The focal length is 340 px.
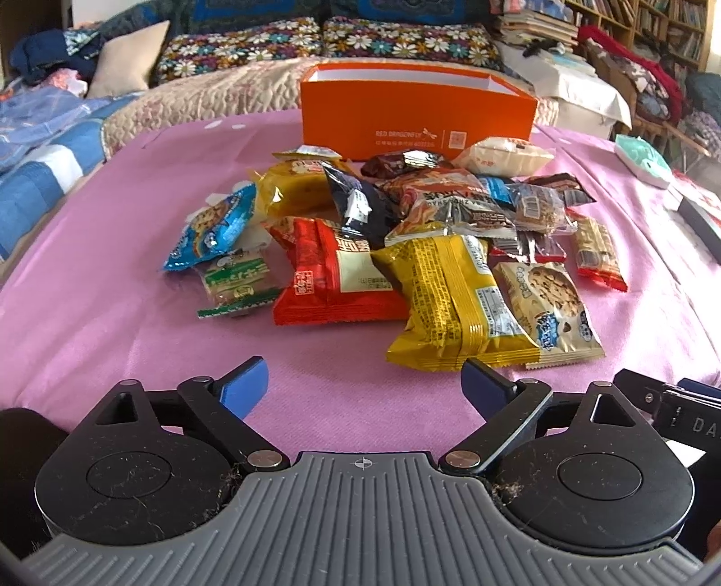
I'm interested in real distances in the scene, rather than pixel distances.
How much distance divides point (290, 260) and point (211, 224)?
76 millimetres

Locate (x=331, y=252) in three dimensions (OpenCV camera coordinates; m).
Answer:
(-0.024, -0.021, 0.221)

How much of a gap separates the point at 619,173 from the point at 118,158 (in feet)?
3.037

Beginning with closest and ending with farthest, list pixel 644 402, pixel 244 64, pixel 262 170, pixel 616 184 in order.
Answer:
pixel 644 402 < pixel 262 170 < pixel 616 184 < pixel 244 64

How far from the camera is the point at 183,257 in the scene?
9.59 inches

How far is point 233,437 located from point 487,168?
1.096ft

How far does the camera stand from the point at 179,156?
434 mm

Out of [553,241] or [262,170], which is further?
[262,170]

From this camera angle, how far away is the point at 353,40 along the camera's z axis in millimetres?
1086

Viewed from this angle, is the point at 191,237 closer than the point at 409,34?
Yes

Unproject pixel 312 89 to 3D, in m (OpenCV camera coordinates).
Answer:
(-0.062, -0.216, 0.326)

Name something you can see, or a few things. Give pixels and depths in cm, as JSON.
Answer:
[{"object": "green-striped wafer", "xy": [239, 277], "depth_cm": 22.7}, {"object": "yellow packet", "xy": [455, 297], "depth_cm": 19.1}, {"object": "open orange box", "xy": [418, 117], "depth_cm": 35.5}, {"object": "blue packet", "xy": [211, 230], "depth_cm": 24.7}, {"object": "cookie packet", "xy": [549, 307], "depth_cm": 21.2}, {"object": "pink-clothed bench", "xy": [112, 280], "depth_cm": 24.8}]

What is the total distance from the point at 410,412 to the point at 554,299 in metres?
0.131

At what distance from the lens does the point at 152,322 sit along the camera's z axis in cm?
21.8

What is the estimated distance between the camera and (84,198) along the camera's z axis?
0.365 meters

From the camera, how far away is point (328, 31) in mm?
1131

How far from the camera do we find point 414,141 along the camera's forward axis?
0.377m

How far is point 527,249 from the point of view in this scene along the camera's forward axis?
10.00 inches
